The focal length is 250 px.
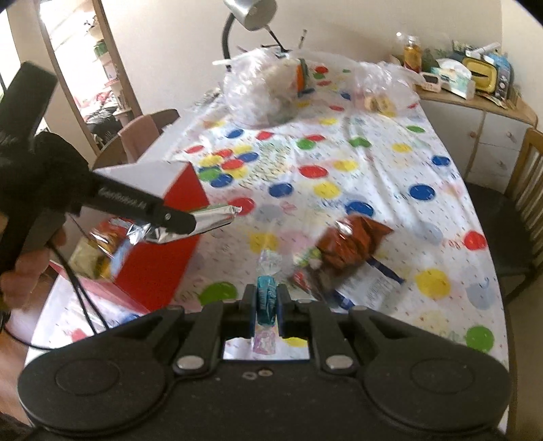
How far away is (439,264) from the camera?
28.3 centimetres

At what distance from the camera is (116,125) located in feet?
9.198

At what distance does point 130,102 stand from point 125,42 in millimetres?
1770

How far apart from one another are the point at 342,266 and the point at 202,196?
24.1cm

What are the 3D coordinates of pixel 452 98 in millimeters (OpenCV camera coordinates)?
(616, -435, 579)

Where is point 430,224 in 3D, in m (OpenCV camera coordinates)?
(0.249, -0.009, 0.327)

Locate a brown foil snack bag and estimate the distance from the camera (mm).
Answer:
[353,244], 277 mm

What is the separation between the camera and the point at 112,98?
2.829 m

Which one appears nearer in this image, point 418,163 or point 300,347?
point 300,347

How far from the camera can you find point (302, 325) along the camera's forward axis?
90 millimetres

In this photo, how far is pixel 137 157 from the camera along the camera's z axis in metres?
0.852

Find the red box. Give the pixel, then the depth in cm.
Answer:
[160, 271], 30.5 cm

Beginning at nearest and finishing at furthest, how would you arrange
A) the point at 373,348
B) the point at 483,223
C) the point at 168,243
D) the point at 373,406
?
1. the point at 373,406
2. the point at 373,348
3. the point at 168,243
4. the point at 483,223

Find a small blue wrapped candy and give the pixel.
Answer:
(266, 299)

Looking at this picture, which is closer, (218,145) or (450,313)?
(450,313)

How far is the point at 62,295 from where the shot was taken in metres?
0.365

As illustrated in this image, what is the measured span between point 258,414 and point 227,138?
635 millimetres

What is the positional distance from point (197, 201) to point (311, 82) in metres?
0.659

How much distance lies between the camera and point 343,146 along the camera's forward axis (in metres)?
0.492

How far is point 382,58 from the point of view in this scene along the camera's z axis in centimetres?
77.4

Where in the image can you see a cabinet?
[475,119]
